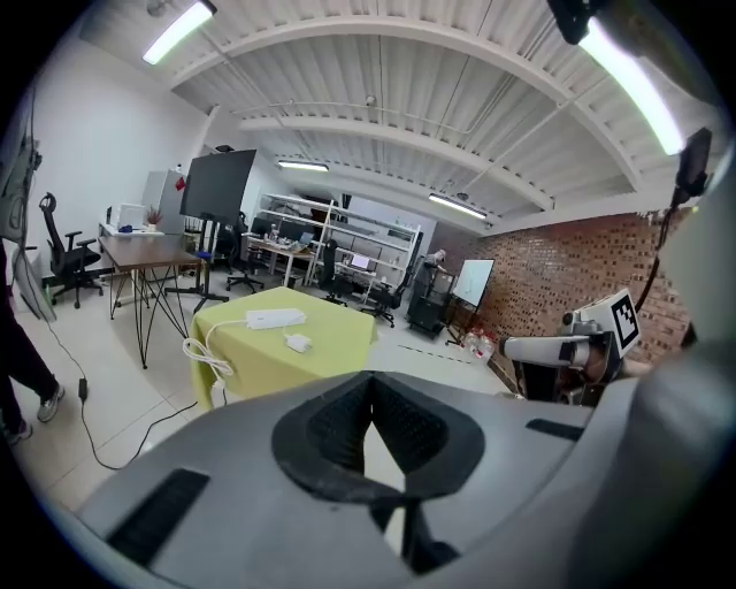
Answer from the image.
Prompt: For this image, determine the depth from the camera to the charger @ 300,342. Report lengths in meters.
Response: 0.51

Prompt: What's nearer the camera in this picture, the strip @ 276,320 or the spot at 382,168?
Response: strip @ 276,320

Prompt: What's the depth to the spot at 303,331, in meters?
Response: 0.61

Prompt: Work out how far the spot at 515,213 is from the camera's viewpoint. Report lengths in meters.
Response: 2.71

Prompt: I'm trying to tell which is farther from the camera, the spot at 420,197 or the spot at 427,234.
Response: spot at 427,234

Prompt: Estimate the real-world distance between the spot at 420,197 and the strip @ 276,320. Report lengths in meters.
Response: 4.06

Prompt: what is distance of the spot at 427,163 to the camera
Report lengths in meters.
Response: 2.55

